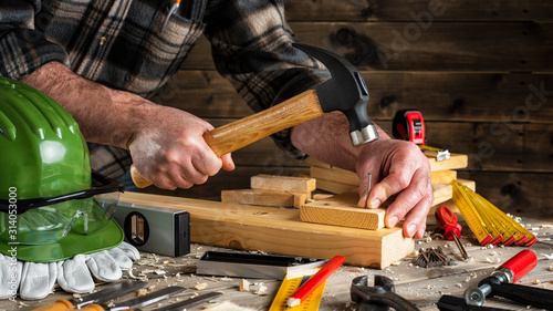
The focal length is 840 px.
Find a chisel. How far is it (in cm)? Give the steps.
Pixel: (95, 297)
Edge pixels: (32, 310), (147, 282)
Apparent size = √((147 - 32)² + (310 - 282)²) = 118 px
Real size ≈ 13.7 cm
Distance from the camera = focal length × real size / apparent size = 840 × 13.7 / 118 = 97.5 cm
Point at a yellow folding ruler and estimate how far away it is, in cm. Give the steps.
Pixel: (489, 219)
Edge pixels: (451, 185), (531, 245)
Apparent size = √((531 - 451)² + (245 - 185)²) = 100 px
Real size ≈ 14.5 cm
Distance from the camera = focal length × real size / apparent size = 840 × 14.5 / 100 = 121.8 cm
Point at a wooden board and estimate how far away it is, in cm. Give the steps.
Pixel: (282, 231)
Edge pixels: (121, 200), (408, 254)
Apparent size = √((408 - 121)² + (254 - 200)²) = 292 px
Real size ≈ 40.4 cm
Distance from the camera = focal length × real size / apparent size = 840 × 40.4 / 292 = 116.2 cm
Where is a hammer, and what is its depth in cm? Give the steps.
Pixel: (299, 110)
Edge pixels: (131, 174), (365, 85)
Apparent size = √((365 - 131)² + (174 - 85)²) = 250 px
Real size ≈ 33.6 cm
Distance from the camera = focal length × real size / apparent size = 840 × 33.6 / 250 = 112.9 cm
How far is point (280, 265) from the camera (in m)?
1.04
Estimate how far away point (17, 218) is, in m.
0.99
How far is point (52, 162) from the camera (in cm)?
98.7
